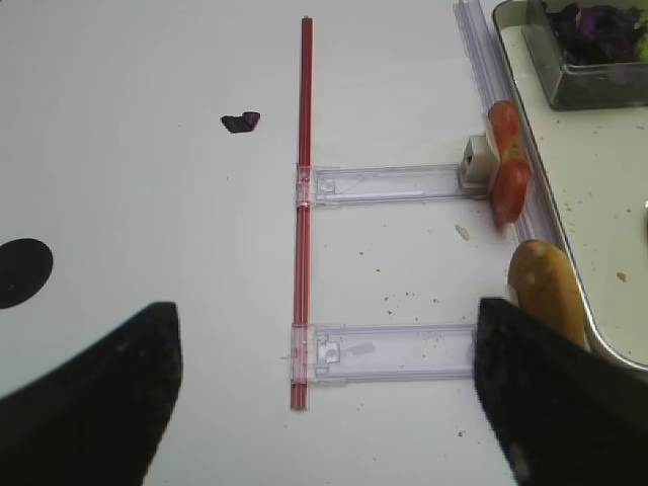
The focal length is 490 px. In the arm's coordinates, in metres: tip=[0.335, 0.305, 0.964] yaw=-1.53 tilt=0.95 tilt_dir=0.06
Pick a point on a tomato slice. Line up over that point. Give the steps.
Tomato slice: pixel (507, 192)
Going straight down, the gripper lands at: (334, 460)
Offset right in the image ≈ 0.123 m
Offset up in the image ≈ 0.159 m
Image right, in the arm's axes = (cos(yaw), sin(yaw)) = (cos(-1.53), sin(-1.53)) = (0.041, -0.999)
Image up, in the arm's axes = (-sin(yaw), cos(yaw)) = (0.999, 0.041)
Move = offset right * image right + offset up * image up = 0.123 * (0.041, -0.999) + 0.159 * (0.999, 0.041) = (0.164, -0.116) m
Goal = tip + move = (0.335, 0.305) + (0.164, -0.116) = (0.499, 0.189) m
Length of the move = sqrt(0.164^2 + (-0.116)^2) = 0.201 m
Lined up already (within 0.02 m)? 0.201 >= 0.02, so no
